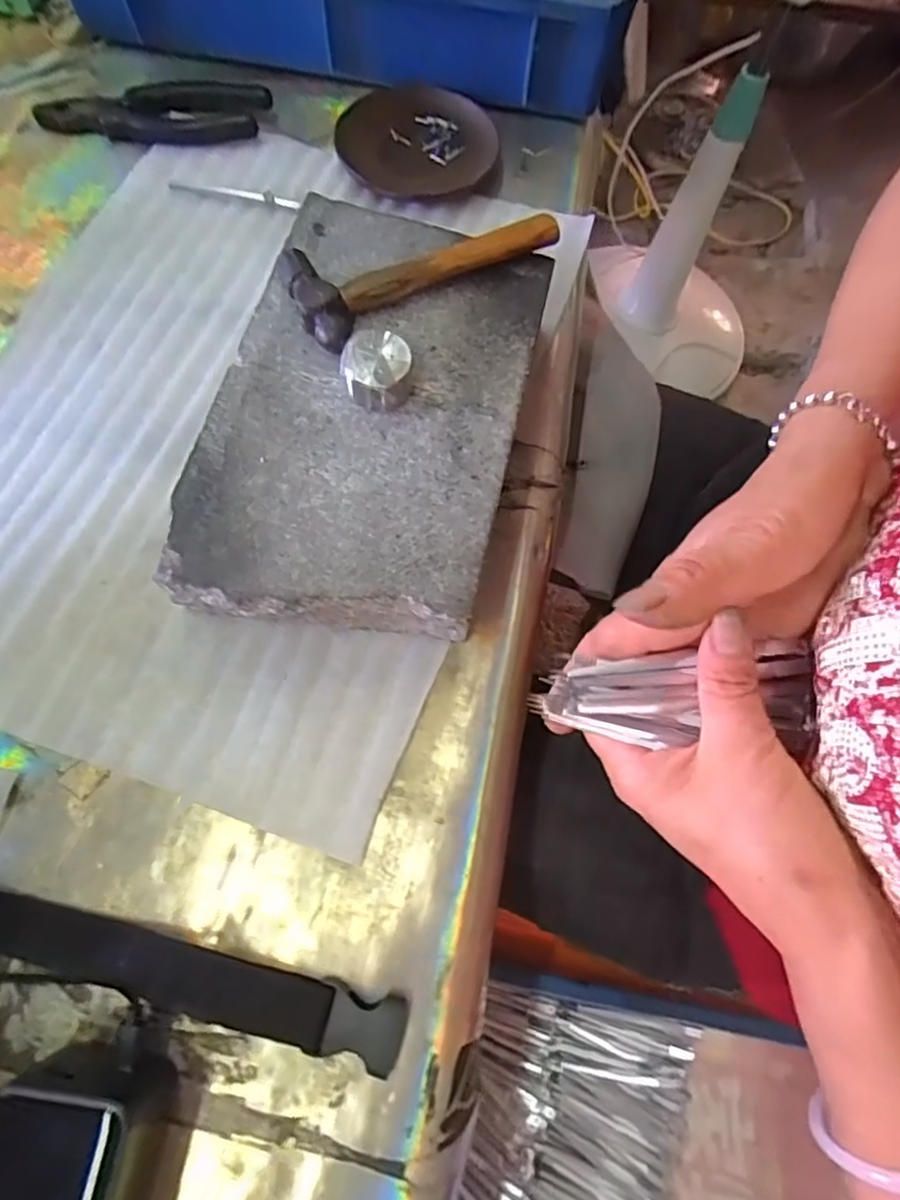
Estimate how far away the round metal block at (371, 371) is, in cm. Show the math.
Opposite edges: (375, 330), (375, 411)
Actual span parallel to the image plane ≈ 4.0 cm
Span in pixels = 411 - 330 = 81 px
Focal length ≈ 610 px
Depth = focal length · actual span / span in pixels = 610 · 4.0 / 81 = 30.1 cm
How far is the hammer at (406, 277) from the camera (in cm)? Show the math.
Opposite edges: (289, 279), (558, 242)
Actual span parallel to the image plane ≈ 14.8 cm
Span in pixels = √((558 - 289)² + (279 - 242)²) = 272 px
Depth = focal length · actual span / span in pixels = 610 · 14.8 / 272 = 33.2 cm
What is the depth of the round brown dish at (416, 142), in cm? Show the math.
Opposite edges: (333, 140), (499, 140)
Actual span parallel to the image plane ≈ 12.1 cm
Span in pixels = 499 - 333 = 166 px
Depth = focal length · actual span / span in pixels = 610 · 12.1 / 166 = 44.5 cm
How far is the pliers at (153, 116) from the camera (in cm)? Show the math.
Opposite edges: (33, 109), (270, 109)
Actual span parallel to the image plane ≈ 17.5 cm
Span in pixels = 270 - 33 = 237 px
Depth = focal length · actual span / span in pixels = 610 · 17.5 / 237 = 45.0 cm
